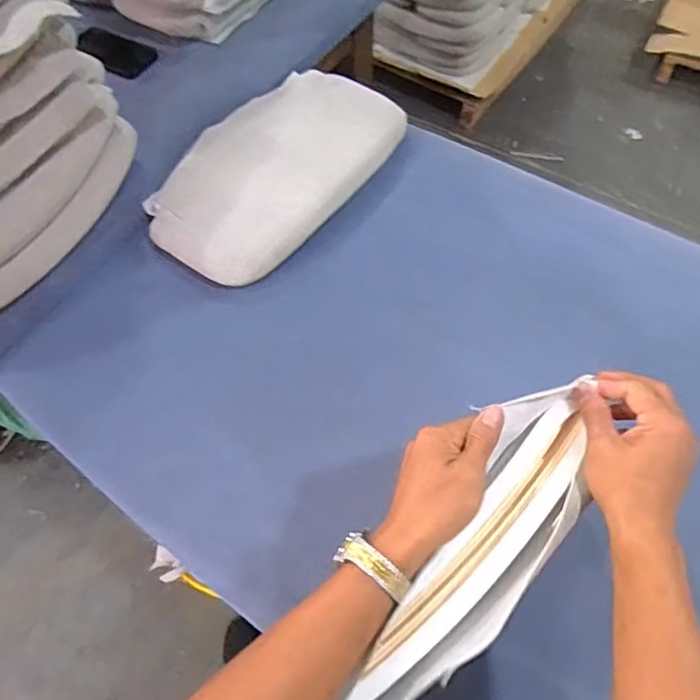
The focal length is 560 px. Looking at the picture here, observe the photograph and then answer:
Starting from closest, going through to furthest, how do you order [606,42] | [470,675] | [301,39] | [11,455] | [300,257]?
[470,675]
[300,257]
[301,39]
[11,455]
[606,42]

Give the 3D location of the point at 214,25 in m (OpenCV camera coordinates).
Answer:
(-0.236, -0.564, 0.968)

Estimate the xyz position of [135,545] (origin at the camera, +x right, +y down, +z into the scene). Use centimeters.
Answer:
(-52.7, 48.1, 136.5)

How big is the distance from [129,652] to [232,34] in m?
1.379

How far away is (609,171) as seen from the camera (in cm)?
185.2

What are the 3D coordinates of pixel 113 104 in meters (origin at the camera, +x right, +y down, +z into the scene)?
(-0.327, -0.339, 0.768)

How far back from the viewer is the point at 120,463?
71.3cm

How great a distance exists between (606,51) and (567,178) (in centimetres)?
66.4

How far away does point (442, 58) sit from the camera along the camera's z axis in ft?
6.167

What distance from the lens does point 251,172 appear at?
798mm

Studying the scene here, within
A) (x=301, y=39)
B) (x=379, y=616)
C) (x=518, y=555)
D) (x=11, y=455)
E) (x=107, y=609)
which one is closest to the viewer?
(x=379, y=616)

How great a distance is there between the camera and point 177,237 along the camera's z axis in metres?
0.801

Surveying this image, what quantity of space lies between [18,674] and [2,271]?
1.043 metres

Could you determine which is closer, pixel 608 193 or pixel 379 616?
pixel 379 616

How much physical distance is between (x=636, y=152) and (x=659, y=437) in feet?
5.997

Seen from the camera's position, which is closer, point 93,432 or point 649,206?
point 93,432

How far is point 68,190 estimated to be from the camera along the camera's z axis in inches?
29.69

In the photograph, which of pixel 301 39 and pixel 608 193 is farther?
pixel 608 193

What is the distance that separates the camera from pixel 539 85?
214.8 cm

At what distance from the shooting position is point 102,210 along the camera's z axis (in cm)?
81.0

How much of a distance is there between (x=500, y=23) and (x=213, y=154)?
1474 mm

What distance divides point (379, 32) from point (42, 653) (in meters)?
2.074

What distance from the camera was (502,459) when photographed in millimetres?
467
